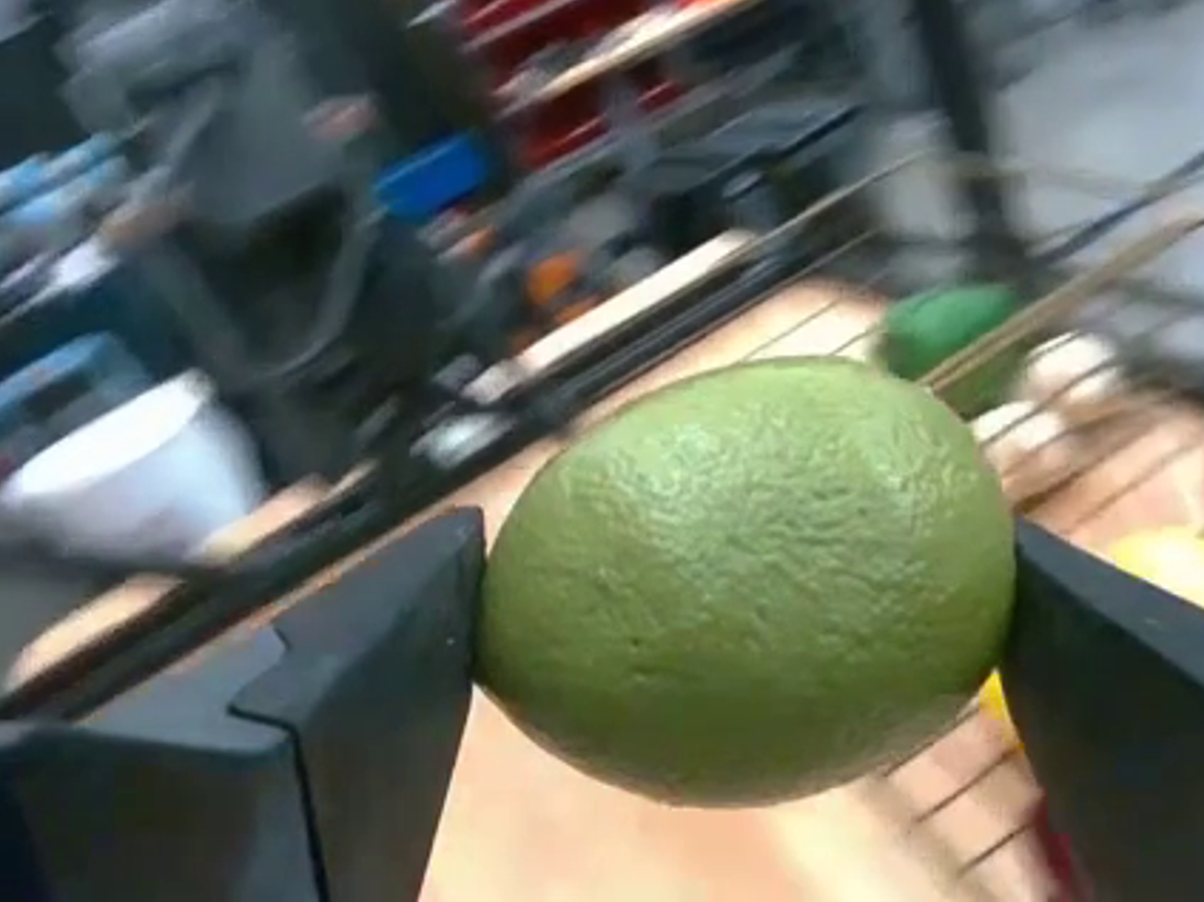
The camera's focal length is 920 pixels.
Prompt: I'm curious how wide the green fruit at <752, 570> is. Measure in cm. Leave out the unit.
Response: 5.3

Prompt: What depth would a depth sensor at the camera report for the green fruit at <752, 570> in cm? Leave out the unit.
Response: 8.4

